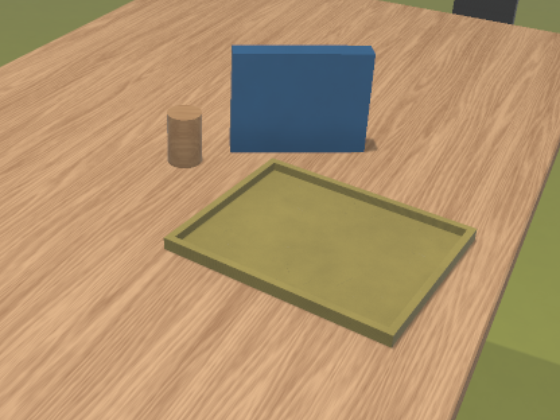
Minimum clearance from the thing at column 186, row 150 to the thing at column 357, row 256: 5.9 cm
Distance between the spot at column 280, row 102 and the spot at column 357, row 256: 18.9 cm
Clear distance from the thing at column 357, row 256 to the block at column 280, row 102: 3.0 cm
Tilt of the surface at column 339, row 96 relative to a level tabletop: 90 degrees
